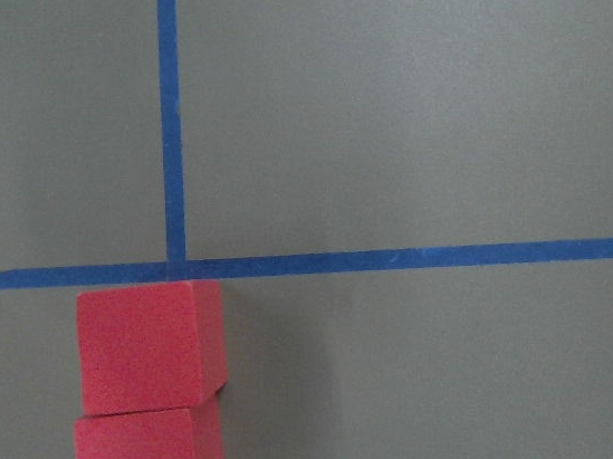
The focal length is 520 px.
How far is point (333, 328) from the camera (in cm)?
25.5
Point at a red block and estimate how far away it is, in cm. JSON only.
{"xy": [153, 355], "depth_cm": 21.1}
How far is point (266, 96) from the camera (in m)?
0.268
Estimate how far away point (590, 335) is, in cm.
24.7
